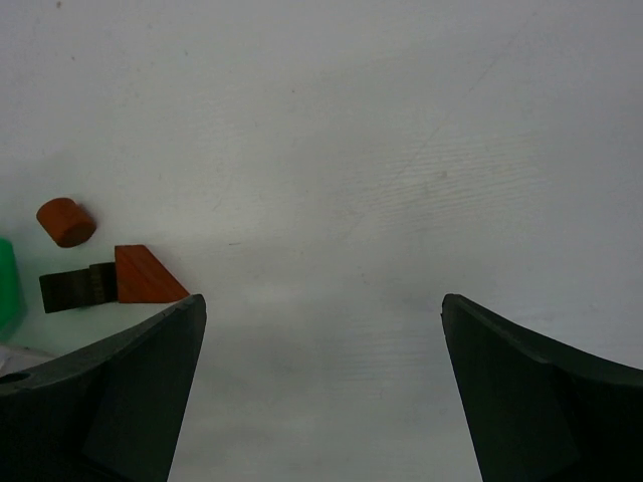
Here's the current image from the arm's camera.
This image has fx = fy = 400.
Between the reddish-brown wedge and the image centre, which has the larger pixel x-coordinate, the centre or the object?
the centre
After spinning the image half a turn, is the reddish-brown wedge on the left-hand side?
no
